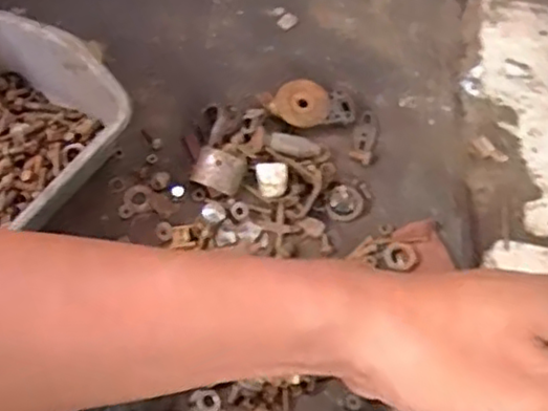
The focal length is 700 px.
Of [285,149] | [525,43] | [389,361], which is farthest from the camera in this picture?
[525,43]

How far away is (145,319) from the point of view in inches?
10.63

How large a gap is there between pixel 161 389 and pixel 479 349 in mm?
120

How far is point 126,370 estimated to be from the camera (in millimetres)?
277

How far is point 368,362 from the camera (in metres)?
0.278

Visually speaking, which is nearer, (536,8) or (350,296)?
(350,296)

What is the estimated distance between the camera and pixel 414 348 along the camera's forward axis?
0.894ft

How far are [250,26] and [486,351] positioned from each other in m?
0.782

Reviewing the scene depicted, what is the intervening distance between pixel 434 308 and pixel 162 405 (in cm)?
53.2

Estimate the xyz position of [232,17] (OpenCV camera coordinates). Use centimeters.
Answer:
(-6.1, -27.2, 98.7)

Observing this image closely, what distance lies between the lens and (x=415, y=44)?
3.344 feet

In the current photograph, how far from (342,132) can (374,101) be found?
74 mm

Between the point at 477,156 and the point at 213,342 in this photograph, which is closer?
the point at 213,342

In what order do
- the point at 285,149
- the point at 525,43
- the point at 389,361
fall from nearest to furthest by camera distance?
the point at 389,361 → the point at 285,149 → the point at 525,43

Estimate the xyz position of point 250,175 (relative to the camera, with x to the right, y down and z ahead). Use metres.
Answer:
(-0.031, -0.039, 0.882)

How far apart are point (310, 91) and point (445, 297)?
2.220 feet

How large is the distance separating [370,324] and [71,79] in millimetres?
679

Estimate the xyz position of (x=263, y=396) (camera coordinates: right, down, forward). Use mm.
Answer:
(-16, 198, 777)

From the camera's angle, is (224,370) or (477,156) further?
(477,156)

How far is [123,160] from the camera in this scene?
873mm

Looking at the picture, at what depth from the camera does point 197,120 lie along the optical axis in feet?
2.975

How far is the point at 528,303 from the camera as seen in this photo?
0.275 m

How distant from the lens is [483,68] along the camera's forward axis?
1.015 m
